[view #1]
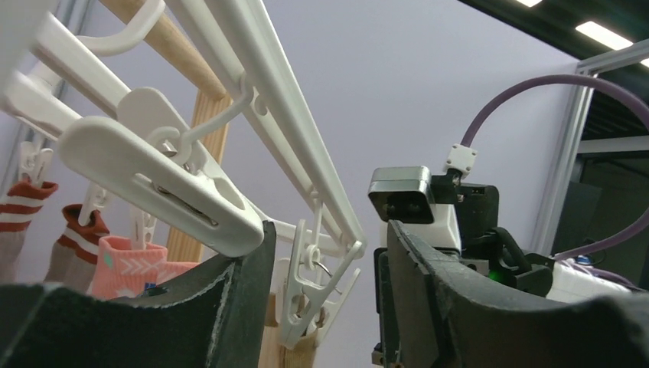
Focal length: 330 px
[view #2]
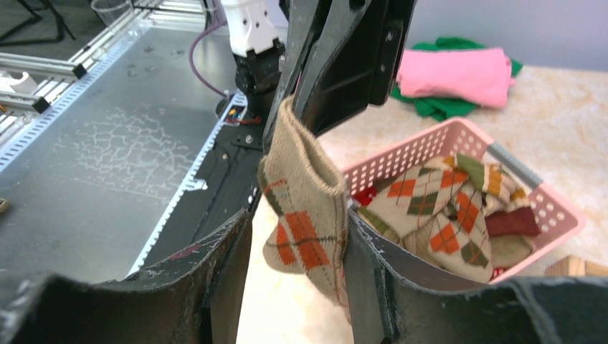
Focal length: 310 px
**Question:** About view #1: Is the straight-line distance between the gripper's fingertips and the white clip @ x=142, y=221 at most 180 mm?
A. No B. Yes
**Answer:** A. No

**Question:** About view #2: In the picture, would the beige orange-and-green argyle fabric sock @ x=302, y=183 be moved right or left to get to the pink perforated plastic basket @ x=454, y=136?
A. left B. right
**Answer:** B. right

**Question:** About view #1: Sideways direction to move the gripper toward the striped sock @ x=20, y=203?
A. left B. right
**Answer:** A. left

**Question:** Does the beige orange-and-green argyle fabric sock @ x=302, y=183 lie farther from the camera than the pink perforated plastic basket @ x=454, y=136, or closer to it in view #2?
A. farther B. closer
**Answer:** B. closer

